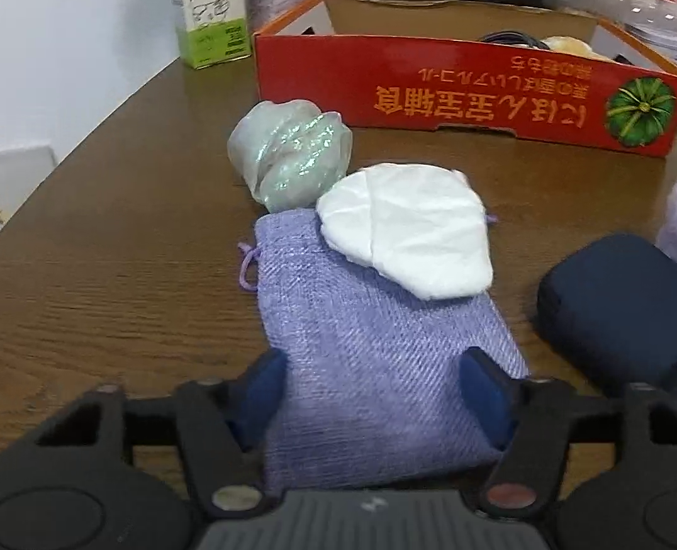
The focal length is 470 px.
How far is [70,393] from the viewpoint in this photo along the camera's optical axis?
0.165m

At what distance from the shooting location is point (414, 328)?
6.88 inches

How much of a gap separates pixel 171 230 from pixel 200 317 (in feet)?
0.243

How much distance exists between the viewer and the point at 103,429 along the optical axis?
80mm

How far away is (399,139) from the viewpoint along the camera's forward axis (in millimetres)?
315

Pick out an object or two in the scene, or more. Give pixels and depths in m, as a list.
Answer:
- white cloth [410, 230]: 0.190 m
- red box [467, 97]: 0.300 m
- purple pouch [379, 330]: 0.175 m

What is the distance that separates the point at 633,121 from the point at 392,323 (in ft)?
0.841

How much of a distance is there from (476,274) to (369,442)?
79 millimetres

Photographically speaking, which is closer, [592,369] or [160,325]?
[592,369]

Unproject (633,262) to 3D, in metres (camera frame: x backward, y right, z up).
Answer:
(-0.170, 0.123, 0.004)

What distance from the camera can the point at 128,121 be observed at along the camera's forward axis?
38.0 centimetres

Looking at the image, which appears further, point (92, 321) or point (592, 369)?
point (92, 321)

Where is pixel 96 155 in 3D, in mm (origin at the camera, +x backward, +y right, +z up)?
(-329, -194, 91)

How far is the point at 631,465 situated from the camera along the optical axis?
0.195ft

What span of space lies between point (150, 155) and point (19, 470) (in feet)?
0.983

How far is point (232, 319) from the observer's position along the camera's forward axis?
0.639 feet

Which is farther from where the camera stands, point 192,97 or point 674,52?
point 674,52

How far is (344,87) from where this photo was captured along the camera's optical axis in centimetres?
31.2
